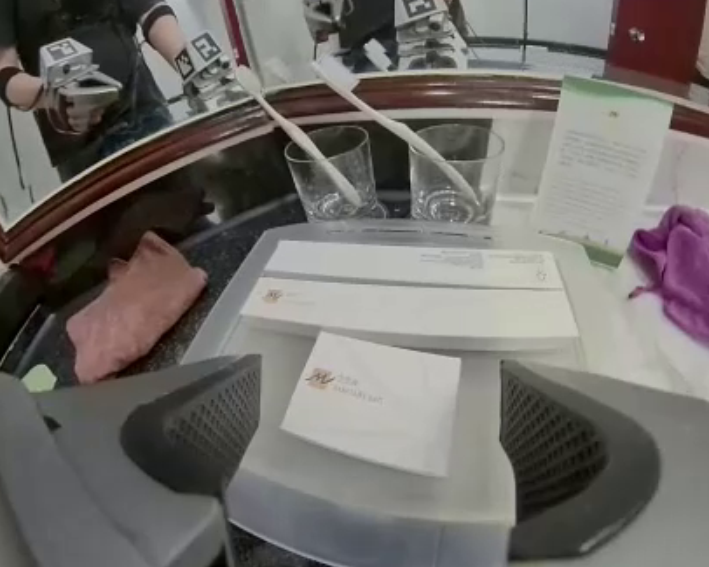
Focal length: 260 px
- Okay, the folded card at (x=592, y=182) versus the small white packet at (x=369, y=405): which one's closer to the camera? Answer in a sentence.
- Measured from the camera, the closer of the folded card at (x=592, y=182) and the small white packet at (x=369, y=405) is the small white packet.
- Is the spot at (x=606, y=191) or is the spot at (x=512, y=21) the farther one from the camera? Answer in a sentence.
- From the camera's viewpoint, the farther of the spot at (x=606, y=191) and the spot at (x=512, y=21) is the spot at (x=512, y=21).
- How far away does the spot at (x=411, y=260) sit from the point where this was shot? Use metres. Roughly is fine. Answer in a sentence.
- The camera's distance to the spot at (x=411, y=260) comes out to 0.16m.
